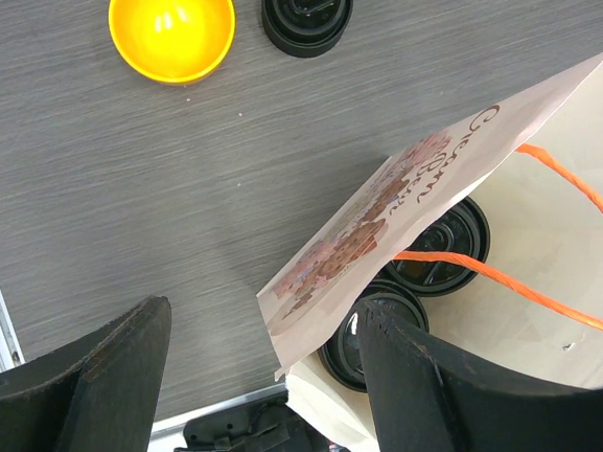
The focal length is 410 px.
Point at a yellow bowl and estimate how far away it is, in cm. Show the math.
Location: (174, 41)
Endpoints: (114, 42), (231, 42)
Apparent span = 231 − 114 = 117 px
Actual span ≈ 10.4 cm
Distance = focal length × actual span ÷ apparent span = 410 × 10.4 ÷ 117 = 36.4 cm
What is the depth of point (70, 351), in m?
0.093
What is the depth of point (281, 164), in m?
0.434
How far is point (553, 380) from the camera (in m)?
0.229
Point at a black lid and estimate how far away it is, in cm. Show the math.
Location: (304, 28)
Endpoints: (264, 28), (344, 28)
Apparent span = 344 − 264 = 80 px
Actual span ≈ 7.9 cm
Distance = focal length × actual span ÷ apparent span = 410 × 7.9 ÷ 80 = 40.5 cm
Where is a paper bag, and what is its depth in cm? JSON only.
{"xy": [548, 230], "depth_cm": 29.6}
